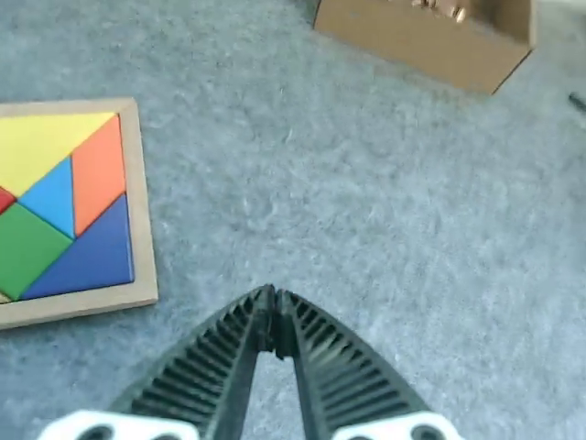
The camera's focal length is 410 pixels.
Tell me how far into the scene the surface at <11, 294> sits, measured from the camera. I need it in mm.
184
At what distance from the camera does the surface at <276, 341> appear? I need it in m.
0.115
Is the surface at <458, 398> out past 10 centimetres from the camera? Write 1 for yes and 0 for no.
1
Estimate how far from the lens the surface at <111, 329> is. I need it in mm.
195
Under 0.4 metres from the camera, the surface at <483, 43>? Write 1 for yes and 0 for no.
1
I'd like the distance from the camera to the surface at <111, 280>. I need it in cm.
19.6
